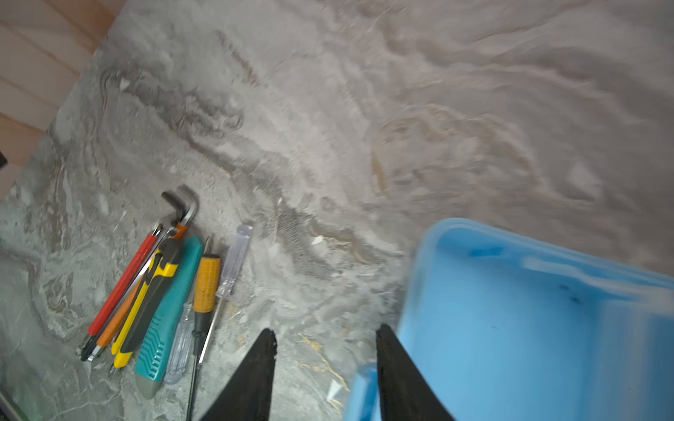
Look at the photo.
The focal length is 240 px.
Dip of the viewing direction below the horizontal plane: 76 degrees
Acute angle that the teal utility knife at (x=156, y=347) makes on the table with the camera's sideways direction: 78 degrees
